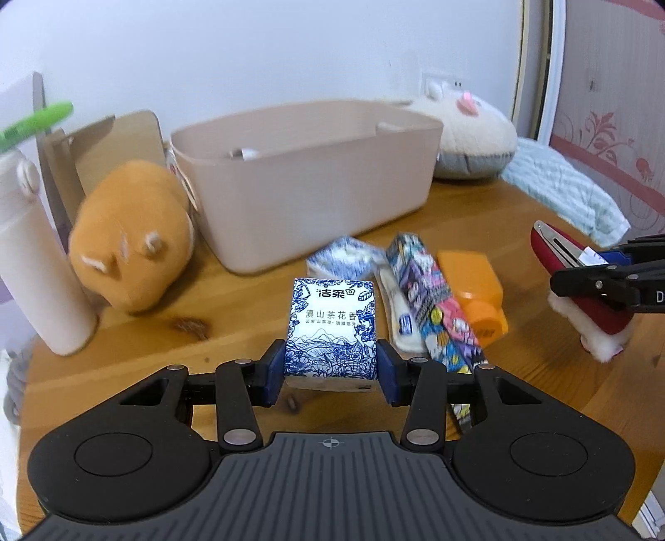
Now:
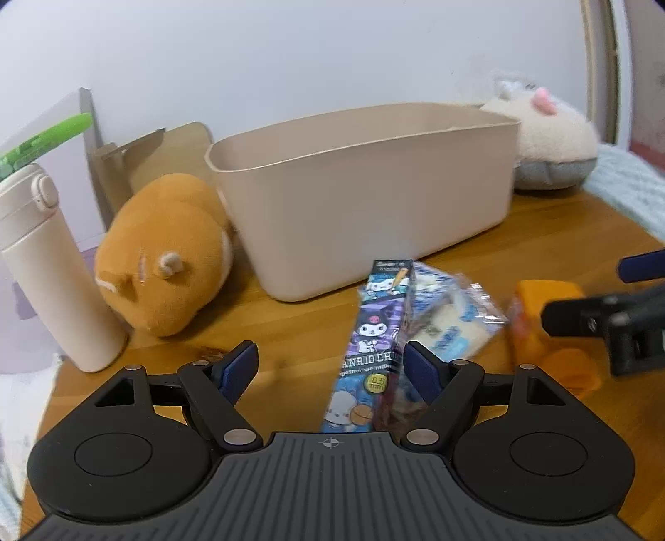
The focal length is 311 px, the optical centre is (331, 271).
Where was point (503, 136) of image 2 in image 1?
[428, 137]
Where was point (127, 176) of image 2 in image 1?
[74, 163]
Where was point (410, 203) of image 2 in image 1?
[348, 190]
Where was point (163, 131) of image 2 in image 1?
[113, 119]
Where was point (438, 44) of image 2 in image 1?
[376, 43]
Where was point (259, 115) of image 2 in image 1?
[202, 104]
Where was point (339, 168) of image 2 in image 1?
[296, 162]
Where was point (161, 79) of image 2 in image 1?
[112, 66]
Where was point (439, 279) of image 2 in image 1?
[370, 252]
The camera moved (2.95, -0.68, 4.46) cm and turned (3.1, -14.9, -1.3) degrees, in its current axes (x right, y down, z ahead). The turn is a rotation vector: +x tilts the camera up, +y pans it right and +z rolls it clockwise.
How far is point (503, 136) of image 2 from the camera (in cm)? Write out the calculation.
Match in image 1: (428, 137)
Lens distortion: too large to triangulate
Depth ≈ 22.6 cm
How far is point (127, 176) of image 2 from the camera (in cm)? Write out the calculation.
Match in image 1: (74, 163)
Lens distortion: too large to triangulate
Depth ≈ 44.8 cm
